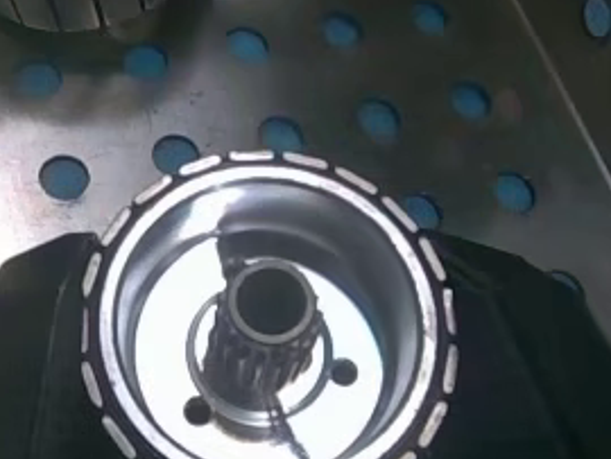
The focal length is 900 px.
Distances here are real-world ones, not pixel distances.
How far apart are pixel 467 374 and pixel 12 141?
0.202ft

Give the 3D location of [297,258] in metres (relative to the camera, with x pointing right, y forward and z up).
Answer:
(-0.001, 0.103, -0.003)

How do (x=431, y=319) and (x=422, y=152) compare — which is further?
(x=422, y=152)

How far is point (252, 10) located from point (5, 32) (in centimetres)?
3.5

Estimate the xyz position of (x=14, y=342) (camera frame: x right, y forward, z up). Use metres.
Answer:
(-0.029, 0.085, -0.011)

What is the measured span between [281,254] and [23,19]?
0.05 meters

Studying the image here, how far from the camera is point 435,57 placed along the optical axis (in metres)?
0.13

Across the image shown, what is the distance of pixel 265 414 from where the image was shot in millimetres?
95

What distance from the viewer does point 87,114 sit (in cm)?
11.4

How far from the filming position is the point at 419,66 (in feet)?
0.42

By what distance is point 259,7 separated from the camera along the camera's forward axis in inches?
4.94

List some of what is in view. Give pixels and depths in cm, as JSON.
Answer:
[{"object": "metal roller", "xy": [268, 328], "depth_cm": 9.3}]

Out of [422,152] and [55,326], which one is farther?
[422,152]

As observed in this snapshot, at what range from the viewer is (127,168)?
4.42 inches

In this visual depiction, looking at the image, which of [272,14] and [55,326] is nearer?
[55,326]

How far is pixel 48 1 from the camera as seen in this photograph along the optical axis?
11.1 cm

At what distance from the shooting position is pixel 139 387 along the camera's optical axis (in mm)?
95

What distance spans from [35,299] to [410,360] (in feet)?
0.13
